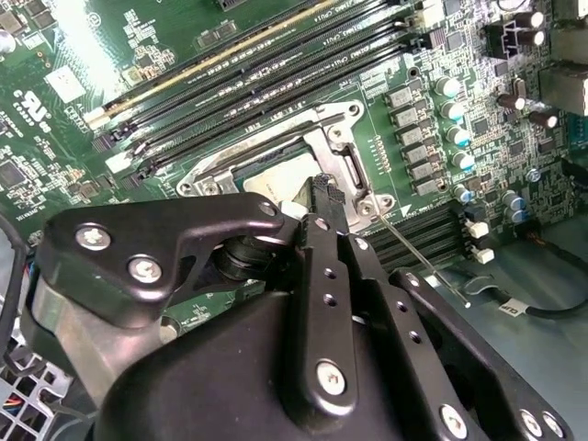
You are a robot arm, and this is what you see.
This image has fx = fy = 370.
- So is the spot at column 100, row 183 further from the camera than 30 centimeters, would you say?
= no
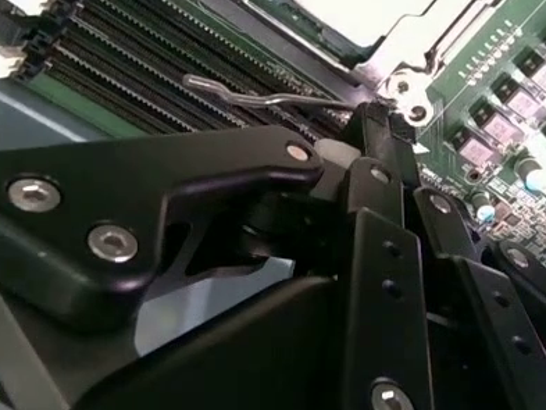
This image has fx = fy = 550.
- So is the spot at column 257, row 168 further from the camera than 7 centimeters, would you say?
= yes
